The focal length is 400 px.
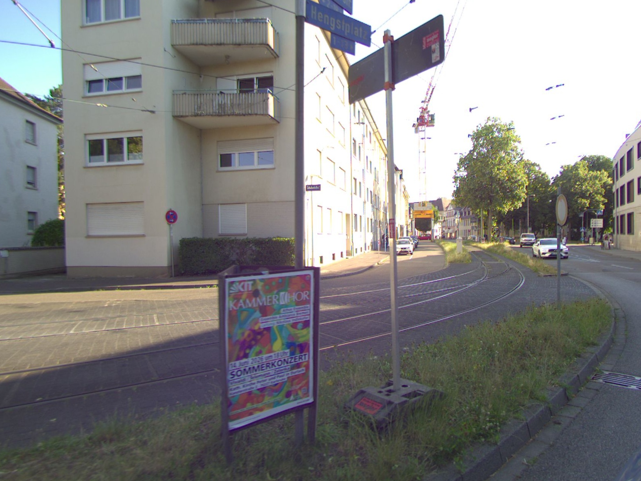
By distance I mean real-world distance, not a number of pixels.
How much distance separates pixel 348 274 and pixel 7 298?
41.6 ft

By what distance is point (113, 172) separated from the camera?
59.3ft

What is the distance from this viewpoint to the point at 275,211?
1921cm

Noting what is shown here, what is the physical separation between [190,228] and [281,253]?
4.52 m

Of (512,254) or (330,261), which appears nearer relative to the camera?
(330,261)

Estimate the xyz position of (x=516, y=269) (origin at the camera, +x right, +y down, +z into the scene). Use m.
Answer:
(9.20, 1.30, 18.57)

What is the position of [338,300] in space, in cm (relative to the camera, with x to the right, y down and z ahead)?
(50, 155, 1078)

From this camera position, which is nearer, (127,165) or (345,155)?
(127,165)

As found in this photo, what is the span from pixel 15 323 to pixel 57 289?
7300mm

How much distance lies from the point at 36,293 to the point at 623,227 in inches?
2082

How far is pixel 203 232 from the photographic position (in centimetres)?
2017

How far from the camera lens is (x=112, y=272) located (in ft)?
59.7

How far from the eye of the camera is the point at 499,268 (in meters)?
19.1

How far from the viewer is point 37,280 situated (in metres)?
17.7

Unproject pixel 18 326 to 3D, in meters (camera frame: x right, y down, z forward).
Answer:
(-6.11, 1.67, 8.46)

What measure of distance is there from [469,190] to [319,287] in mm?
44433

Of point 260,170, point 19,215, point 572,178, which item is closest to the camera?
point 260,170

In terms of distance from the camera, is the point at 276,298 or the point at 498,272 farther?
the point at 498,272

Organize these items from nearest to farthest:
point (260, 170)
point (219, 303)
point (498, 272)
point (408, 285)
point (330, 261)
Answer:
1. point (219, 303)
2. point (408, 285)
3. point (498, 272)
4. point (260, 170)
5. point (330, 261)

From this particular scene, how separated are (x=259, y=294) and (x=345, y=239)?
17.0 meters

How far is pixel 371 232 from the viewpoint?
42.2m

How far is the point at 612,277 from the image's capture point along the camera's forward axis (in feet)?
47.8

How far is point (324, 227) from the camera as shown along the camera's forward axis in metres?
23.0
